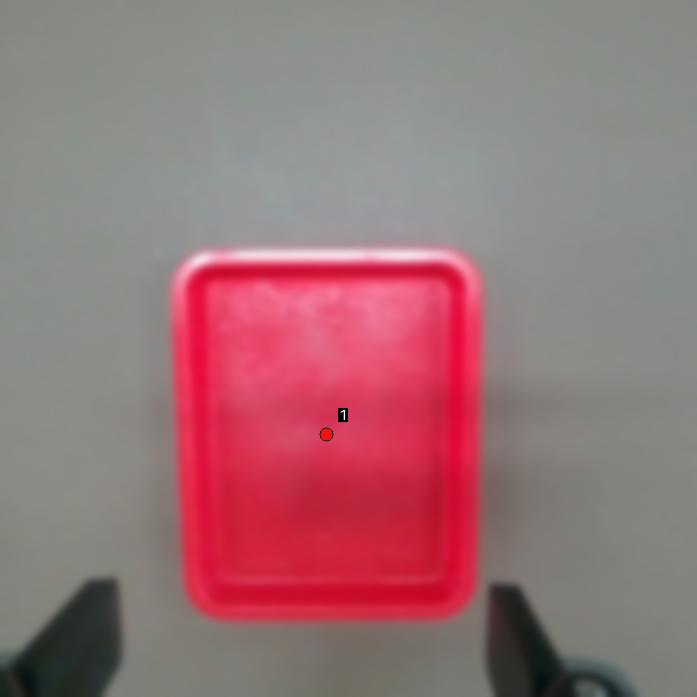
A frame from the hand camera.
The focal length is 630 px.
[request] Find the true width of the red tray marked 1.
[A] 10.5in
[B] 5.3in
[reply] A
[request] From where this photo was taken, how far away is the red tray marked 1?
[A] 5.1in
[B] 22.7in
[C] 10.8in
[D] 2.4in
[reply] B
